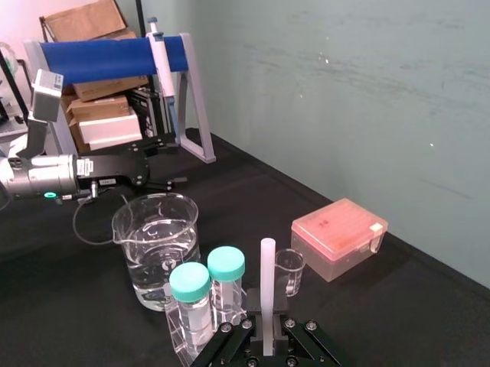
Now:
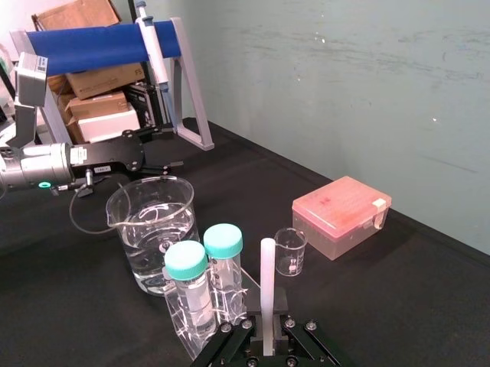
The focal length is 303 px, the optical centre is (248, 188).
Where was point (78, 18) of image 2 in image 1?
[85, 22]
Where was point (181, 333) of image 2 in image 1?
[179, 350]
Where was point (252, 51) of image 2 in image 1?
[256, 66]
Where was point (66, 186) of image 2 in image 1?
[70, 196]
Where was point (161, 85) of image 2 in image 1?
[168, 98]
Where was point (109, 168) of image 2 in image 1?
[114, 181]
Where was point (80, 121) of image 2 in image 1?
[80, 123]
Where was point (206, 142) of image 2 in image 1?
[208, 155]
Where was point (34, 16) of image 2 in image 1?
[41, 18]
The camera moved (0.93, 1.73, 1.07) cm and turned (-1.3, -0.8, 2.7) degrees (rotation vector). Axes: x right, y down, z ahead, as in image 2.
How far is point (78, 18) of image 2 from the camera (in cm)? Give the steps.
Match in image 1: (85, 22)
Lens distortion: small
Corrected for the turn = (85, 22) rotated by (1.3, 0.8, -2.7) degrees = (81, 22)
Disparity in y = 22 - 18 = 4 px, too small to triangulate
Depth: about 149.5 cm
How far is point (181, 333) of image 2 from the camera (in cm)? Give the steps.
Match in image 1: (179, 350)
Lens distortion: small
Corrected for the turn = (179, 350) rotated by (1.3, 0.8, -2.7) degrees = (192, 344)
Disparity in x = 192 - 181 = 11 px
Pixels from centre = 192 - 248 = -56 px
Depth = (focal length * move right - pixels from centre * move ahead) / disparity = (303 * 0.93 - (-56) * 1.07) / 11 = (281.79 - (-59.92)) / 11 = 341.71 / 11 = 31.1 cm
